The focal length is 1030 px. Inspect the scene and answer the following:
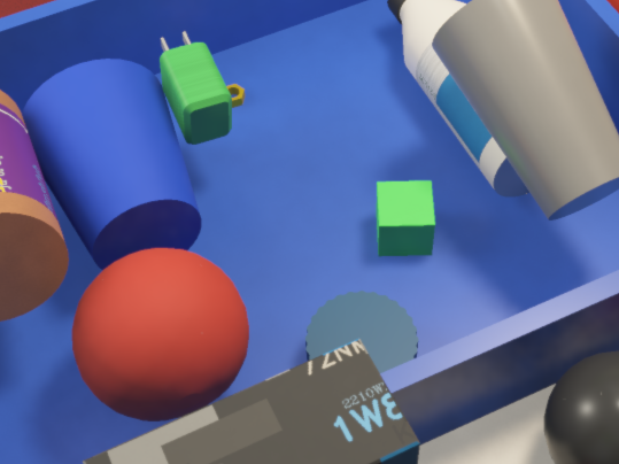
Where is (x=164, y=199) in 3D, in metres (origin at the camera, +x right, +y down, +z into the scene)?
(-0.071, -0.016, 0.505)

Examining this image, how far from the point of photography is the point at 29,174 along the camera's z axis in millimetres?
480

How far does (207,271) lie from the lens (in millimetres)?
475

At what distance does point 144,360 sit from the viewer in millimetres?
451

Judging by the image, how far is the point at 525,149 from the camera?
1.613ft

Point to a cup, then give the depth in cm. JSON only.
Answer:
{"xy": [113, 159], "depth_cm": 51.2}

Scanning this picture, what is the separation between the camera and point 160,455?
299mm

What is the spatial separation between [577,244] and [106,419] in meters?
0.27

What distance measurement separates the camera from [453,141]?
60.6 centimetres

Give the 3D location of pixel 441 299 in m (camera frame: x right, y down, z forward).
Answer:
(0.070, 0.036, 0.545)

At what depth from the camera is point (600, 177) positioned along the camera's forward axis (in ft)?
1.57

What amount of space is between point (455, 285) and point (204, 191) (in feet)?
0.50

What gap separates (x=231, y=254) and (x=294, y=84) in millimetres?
130

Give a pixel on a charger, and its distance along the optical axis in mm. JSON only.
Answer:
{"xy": [195, 92], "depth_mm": 534}

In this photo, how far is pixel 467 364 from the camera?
1.471 ft
